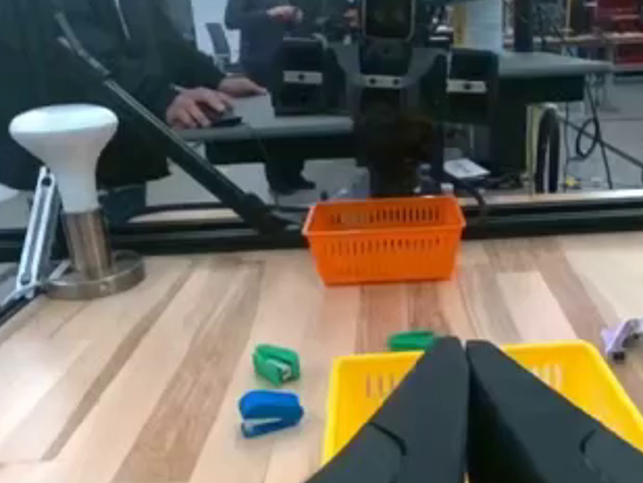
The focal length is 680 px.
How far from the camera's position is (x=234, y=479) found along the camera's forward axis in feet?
1.267

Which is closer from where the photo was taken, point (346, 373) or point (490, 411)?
point (490, 411)

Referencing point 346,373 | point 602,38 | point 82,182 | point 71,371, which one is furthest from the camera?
point 602,38

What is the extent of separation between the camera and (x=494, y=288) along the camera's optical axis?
611 millimetres

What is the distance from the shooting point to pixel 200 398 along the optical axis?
47.7 centimetres

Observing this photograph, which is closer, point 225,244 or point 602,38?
point 225,244

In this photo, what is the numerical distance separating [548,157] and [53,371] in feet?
4.175

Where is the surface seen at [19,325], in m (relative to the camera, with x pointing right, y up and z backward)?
(-0.265, -0.075, -0.632)

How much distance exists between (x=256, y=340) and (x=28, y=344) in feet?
0.637

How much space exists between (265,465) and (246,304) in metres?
0.242

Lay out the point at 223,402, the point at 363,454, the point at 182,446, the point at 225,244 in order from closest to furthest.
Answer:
the point at 363,454, the point at 182,446, the point at 223,402, the point at 225,244

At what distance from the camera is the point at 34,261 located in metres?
0.717

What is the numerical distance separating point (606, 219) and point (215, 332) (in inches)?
17.87

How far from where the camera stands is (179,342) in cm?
56.8

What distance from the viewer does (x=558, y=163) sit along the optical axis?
1537 mm

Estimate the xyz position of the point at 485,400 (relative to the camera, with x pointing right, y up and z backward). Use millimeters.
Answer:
(21, -20, -83)

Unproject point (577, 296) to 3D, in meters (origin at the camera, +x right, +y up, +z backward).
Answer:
(0.229, -0.049, -0.579)

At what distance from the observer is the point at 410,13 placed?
0.561 metres

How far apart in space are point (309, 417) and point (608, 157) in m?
4.123

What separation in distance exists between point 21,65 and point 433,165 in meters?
0.444

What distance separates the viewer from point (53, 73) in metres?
0.735

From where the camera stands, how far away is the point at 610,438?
6.8 centimetres
